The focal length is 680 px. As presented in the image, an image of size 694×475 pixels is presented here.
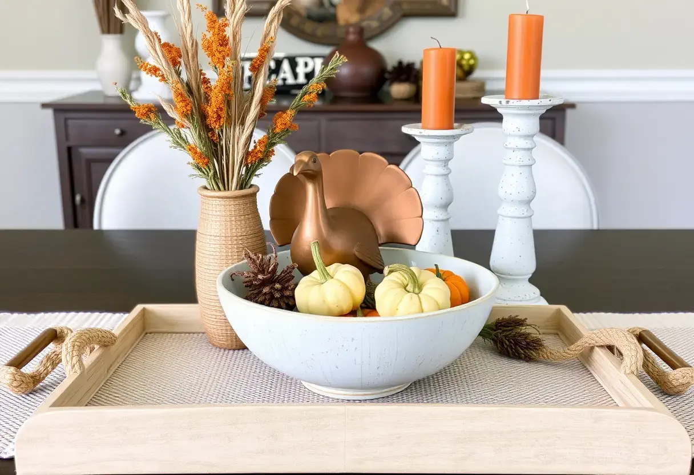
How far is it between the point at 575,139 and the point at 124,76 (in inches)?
69.8

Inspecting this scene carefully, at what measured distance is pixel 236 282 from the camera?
2.36ft

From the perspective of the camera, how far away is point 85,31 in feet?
8.89

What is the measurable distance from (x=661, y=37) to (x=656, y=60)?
0.28 feet

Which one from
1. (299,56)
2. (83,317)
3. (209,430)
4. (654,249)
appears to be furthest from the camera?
(299,56)

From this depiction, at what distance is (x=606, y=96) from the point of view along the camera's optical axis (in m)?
2.73

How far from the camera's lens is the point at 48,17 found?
2.71 metres

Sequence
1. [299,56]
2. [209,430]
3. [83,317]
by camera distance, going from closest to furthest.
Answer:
[209,430] < [83,317] < [299,56]

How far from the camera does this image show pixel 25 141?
284 centimetres

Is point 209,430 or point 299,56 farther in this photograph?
point 299,56

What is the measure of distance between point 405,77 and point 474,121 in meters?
0.33

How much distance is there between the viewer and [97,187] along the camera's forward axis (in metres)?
2.45

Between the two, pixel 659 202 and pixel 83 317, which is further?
pixel 659 202

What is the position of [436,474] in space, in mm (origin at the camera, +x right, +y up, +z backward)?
(75, -198, -571)

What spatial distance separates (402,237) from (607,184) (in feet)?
7.46

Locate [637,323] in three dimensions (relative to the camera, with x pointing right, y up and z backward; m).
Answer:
(0.39, -0.11, -0.91)

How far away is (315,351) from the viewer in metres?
0.60

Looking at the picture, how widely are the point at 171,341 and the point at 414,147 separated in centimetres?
158

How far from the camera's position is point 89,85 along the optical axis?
2.76 metres

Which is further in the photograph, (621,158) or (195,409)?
(621,158)

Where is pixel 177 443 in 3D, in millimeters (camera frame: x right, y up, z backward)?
(-142, -173, -571)

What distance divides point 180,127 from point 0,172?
250 centimetres

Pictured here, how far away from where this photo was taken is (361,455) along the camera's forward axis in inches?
22.5
